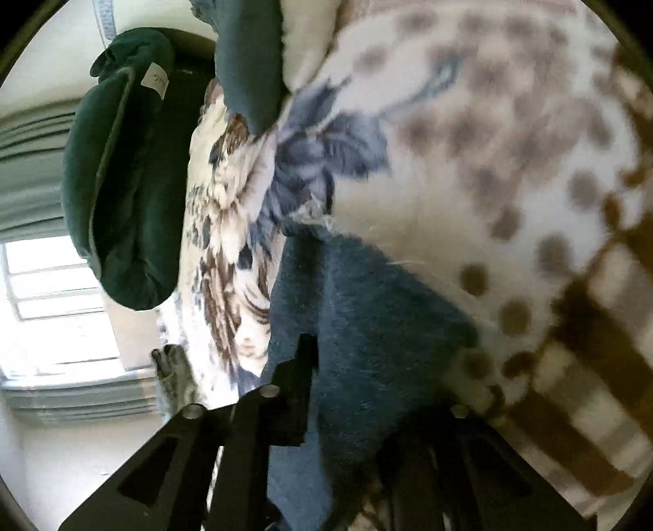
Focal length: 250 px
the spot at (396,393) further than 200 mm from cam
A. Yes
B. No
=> B
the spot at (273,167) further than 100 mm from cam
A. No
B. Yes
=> B
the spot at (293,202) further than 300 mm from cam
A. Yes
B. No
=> B
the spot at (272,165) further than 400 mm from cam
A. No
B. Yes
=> A
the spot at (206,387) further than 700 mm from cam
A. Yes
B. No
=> B
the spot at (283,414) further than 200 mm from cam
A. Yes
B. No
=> B
